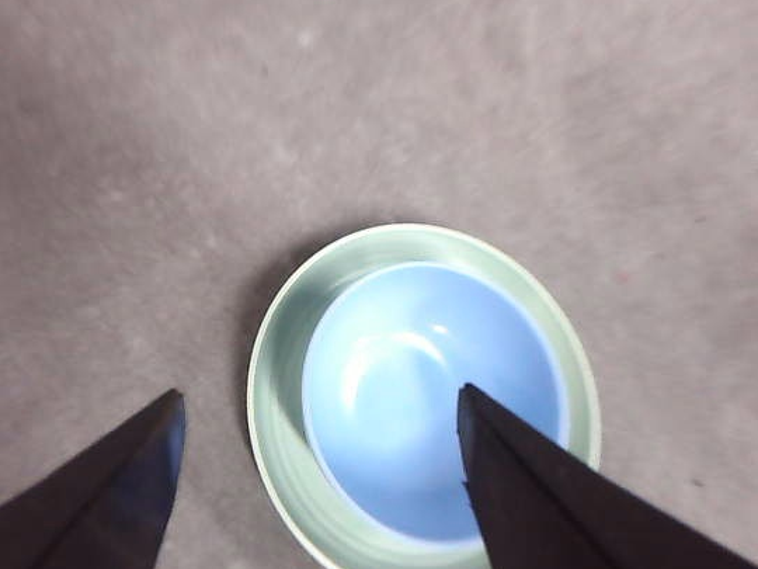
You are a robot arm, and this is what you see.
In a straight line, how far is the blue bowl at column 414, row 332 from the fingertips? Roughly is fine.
approximately 26 cm
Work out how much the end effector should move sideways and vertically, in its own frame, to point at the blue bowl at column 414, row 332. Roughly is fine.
right by 5 cm, down by 10 cm
